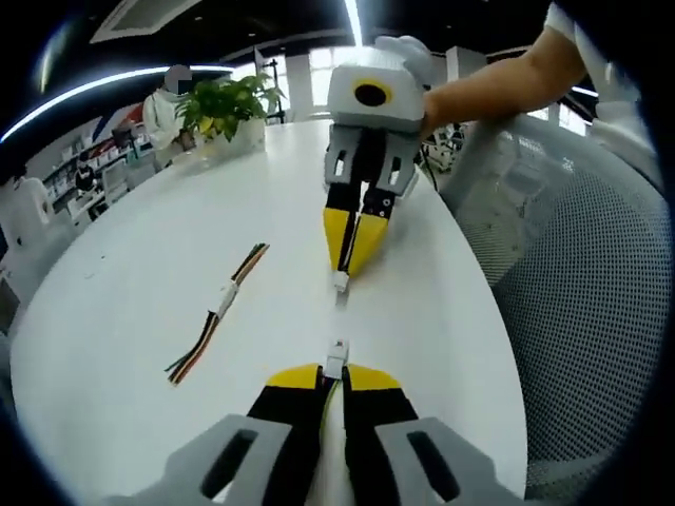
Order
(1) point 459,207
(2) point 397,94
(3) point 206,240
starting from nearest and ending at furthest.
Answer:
(2) point 397,94 → (3) point 206,240 → (1) point 459,207

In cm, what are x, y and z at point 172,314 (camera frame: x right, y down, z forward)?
(-14.8, 4.9, 15.9)

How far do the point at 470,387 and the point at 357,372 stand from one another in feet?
0.25

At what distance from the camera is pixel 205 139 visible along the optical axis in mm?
563

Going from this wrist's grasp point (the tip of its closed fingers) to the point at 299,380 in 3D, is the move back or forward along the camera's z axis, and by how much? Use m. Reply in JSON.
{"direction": "back", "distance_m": 0.040}

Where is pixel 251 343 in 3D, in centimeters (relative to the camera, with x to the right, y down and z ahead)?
(-5.8, 5.7, 14.0)

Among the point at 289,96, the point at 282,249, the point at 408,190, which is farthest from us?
the point at 289,96

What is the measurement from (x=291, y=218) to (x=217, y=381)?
199 mm

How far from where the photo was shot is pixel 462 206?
0.28 metres

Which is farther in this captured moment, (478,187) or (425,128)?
(478,187)

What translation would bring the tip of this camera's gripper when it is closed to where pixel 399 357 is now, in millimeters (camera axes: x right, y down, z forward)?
(42, 9, 1)

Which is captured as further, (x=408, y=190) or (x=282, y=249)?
(x=282, y=249)

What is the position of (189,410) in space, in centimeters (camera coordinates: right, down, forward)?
(-9.5, 9.7, 9.7)

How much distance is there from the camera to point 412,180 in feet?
0.53

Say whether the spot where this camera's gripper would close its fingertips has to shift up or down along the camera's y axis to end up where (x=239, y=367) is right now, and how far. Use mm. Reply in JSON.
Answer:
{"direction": "down", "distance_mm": 19}

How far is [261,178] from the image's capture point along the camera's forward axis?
40.8 cm

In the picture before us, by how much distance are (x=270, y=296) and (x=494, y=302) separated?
18.3 centimetres

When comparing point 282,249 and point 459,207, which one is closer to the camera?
point 282,249

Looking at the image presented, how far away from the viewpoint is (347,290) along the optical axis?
0.17 meters

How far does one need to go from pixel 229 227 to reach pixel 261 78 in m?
0.61

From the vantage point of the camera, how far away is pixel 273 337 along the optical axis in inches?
5.61

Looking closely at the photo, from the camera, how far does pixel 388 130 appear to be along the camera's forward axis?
0.539 feet

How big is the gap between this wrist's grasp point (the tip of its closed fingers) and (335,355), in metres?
0.008

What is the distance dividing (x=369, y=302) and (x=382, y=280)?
0.94 inches

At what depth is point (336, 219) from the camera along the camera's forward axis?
0.546 feet

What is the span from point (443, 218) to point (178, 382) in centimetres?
30.9

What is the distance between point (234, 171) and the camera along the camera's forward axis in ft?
1.62
